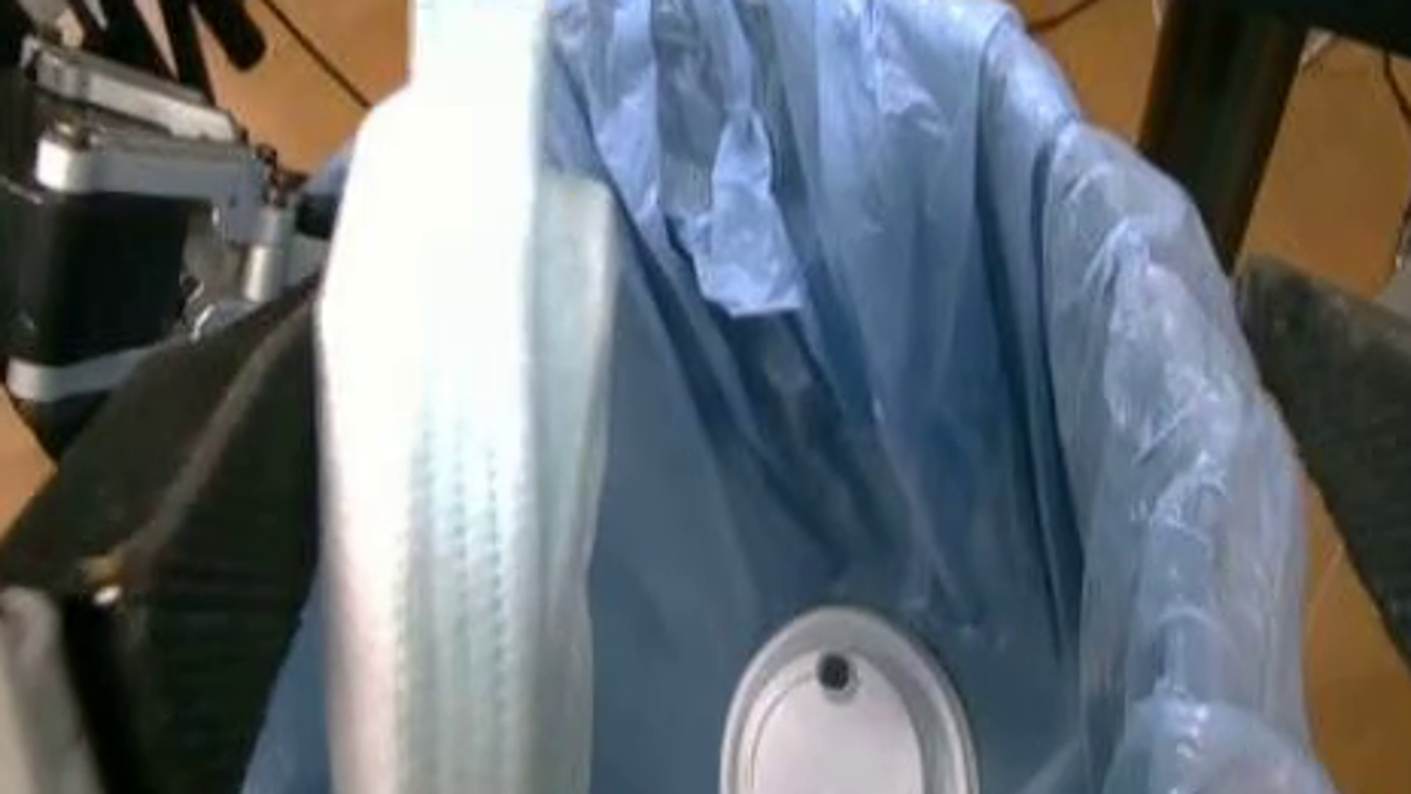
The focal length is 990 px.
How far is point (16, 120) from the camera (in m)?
0.181
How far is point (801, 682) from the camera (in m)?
0.329
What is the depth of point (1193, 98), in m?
0.353
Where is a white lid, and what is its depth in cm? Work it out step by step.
Position in the image: (849, 765)
Opposite edges: (722, 763), (974, 763)
Apparent span = 974 - 722 = 252 px
True span ~ 8.2 cm
Depth = focal length * true span / apparent span = 990 * 8.2 / 252 = 32.2 cm
